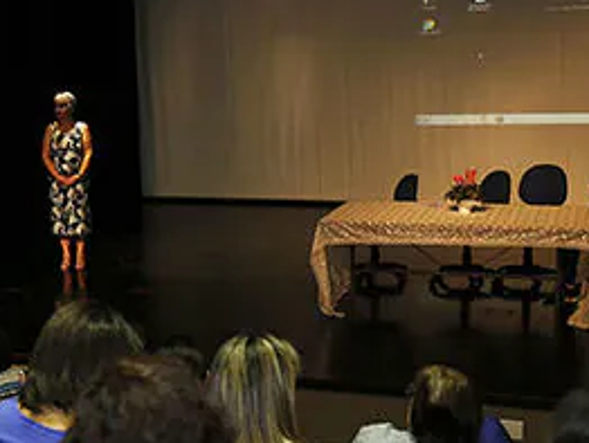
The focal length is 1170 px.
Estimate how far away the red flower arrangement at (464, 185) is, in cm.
669.9
